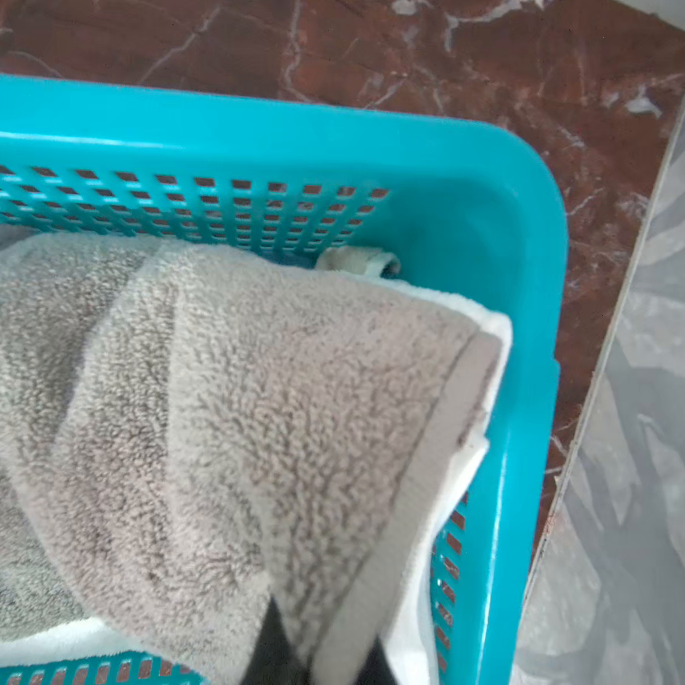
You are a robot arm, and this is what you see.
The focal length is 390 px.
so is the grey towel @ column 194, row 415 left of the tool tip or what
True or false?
true
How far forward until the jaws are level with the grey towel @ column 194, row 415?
approx. 0.7 in
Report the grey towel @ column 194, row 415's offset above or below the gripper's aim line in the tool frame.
up: 1.1 in
